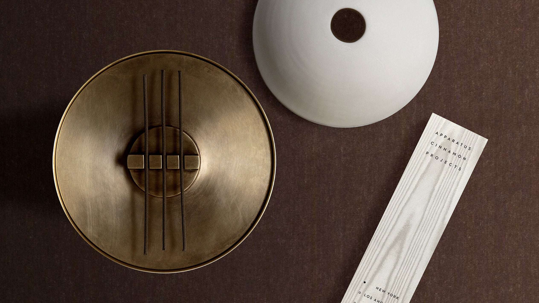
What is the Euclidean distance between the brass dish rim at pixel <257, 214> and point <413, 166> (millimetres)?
178
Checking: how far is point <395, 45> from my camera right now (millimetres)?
351
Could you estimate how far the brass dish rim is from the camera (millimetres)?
326
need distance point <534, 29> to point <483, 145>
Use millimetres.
126
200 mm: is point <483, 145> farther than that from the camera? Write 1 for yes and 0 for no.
1
